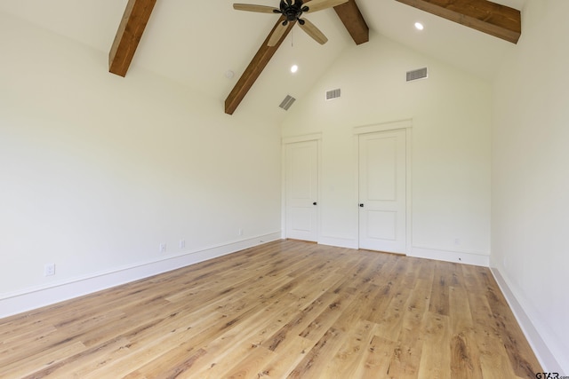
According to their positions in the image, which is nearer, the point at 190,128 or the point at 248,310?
the point at 248,310

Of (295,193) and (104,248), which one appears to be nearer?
(104,248)

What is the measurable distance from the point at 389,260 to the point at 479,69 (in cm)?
327

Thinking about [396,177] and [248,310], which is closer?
[248,310]

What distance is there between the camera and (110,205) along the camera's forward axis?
322cm

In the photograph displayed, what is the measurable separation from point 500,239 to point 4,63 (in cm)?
596

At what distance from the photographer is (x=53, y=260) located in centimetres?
276

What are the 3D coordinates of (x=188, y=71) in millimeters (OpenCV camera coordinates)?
(-1504, -1861, 3963)

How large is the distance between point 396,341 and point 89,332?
8.68 feet

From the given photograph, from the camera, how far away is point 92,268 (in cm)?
306

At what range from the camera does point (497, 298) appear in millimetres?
2842

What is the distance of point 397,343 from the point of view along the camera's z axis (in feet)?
6.72

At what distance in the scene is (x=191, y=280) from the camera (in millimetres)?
3445

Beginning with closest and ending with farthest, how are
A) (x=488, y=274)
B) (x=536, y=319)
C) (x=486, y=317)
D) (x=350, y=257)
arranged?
(x=536, y=319)
(x=486, y=317)
(x=488, y=274)
(x=350, y=257)

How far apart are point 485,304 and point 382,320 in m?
1.27

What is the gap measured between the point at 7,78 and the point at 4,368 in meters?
2.58

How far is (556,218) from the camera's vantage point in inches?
68.3

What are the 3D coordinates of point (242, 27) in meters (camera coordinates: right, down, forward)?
(-0.65, -2.50, 3.87)

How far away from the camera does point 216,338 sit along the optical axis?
2.12 m

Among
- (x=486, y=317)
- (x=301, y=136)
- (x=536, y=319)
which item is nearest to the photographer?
(x=536, y=319)

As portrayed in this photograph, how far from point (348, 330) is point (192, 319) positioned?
4.81 ft

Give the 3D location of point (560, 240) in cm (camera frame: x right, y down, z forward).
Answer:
(184, 34, 168)

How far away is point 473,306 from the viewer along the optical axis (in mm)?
2678
